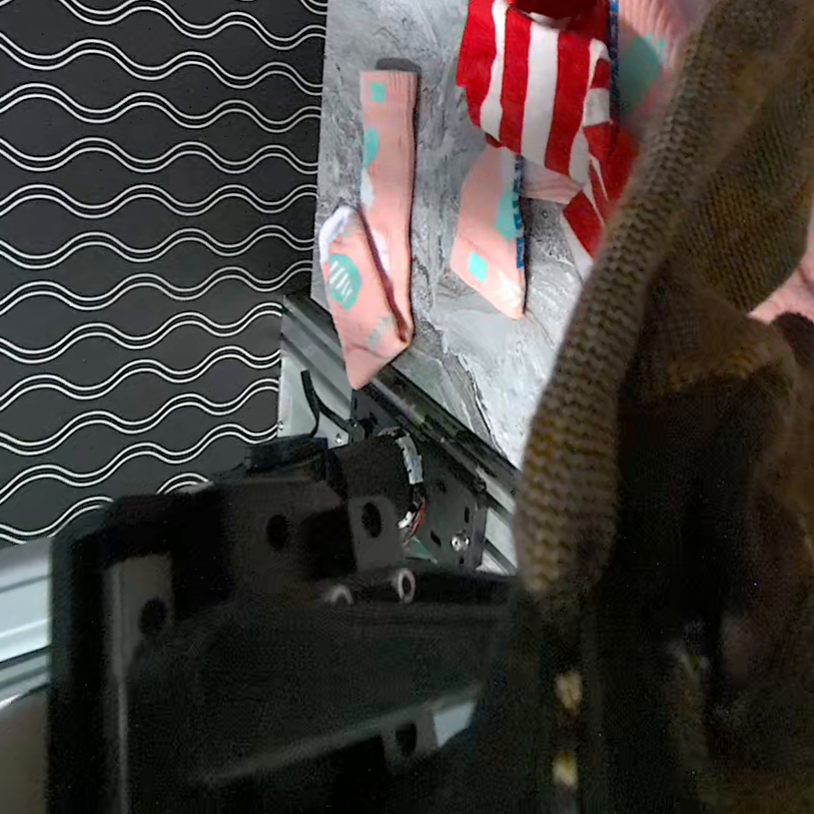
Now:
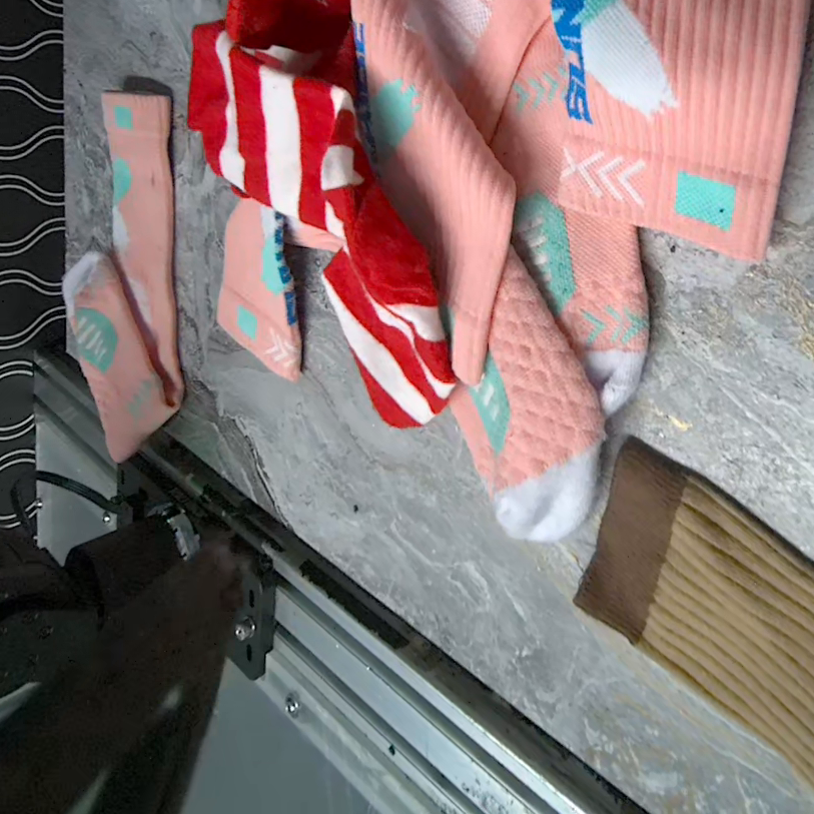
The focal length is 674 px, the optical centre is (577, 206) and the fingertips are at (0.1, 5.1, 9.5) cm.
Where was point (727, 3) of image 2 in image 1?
out of view
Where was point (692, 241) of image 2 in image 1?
out of view
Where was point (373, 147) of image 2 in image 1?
[619, 96]
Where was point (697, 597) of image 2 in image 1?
out of view
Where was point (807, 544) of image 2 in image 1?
out of view
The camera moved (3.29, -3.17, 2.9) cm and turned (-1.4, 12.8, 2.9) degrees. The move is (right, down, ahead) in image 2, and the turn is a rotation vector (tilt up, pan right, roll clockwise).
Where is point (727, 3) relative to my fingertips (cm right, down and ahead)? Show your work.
Same point in image 1: out of view, so can't triangulate
Estimated depth: about 21.0 cm
Right of the camera: about 4.7 cm
Down from the camera: about -5.9 cm
From the fingertips = (right, down, depth) - fingertips = (4.7, -5.9, 21.0) - (0.1, 5.1, 9.5) = (4.6, -11.0, 11.5) cm
If I closed now, would that point be between the fingertips? no
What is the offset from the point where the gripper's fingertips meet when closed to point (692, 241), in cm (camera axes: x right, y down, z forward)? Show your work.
Same point in image 1: out of view, so can't triangulate
Estimated depth: about 23.2 cm
Right of the camera = (x - centre x) * depth / focal length = (692 - 577) * 23.2 / 674 = 4.0 cm
Down from the camera = (y - centre y) * depth / focal length = (241 - 206) * 23.2 / 674 = 1.2 cm
From the fingertips = (right, down, depth) - fingertips = (4.0, 1.2, 23.2) - (0.1, 5.1, 9.5) = (3.9, -3.9, 13.7) cm
If I closed now, would that point be between the fingertips? no
